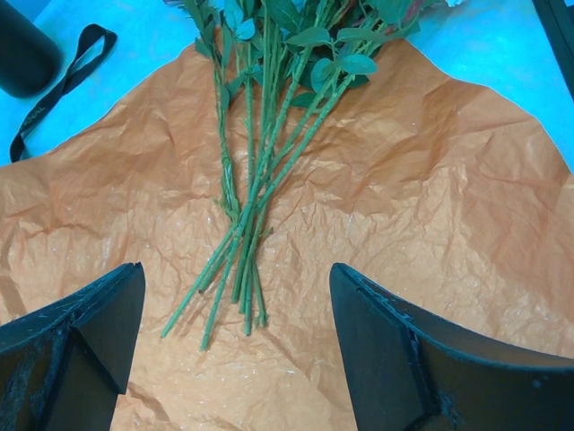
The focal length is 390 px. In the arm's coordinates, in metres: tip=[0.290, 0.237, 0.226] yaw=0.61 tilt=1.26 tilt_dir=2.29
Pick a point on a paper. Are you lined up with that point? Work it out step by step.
Paper: pixel (432, 197)
Going straight down, the gripper lands at: (313, 326)
Error right in the image ~ 0.107 m
Error up in the image ~ 0.094 m
Image right, in the arm's axes = (cos(yaw), sin(yaw)) = (cos(0.61), sin(0.61)) = (0.820, 0.573)
Image up, in the arm's axes = (-sin(yaw), cos(yaw)) = (-0.573, 0.820)
Move = error right * image right + error up * image up = 0.107 * (0.820, 0.573) + 0.094 * (-0.573, 0.820) = (0.034, 0.138) m
Target = tip + move = (0.290, 0.237) + (0.034, 0.138) = (0.324, 0.375) m
Length of the move = sqrt(0.034**2 + 0.138**2) = 0.142 m
Lined up (within 0.02 m)? 0.142 >= 0.02, so no
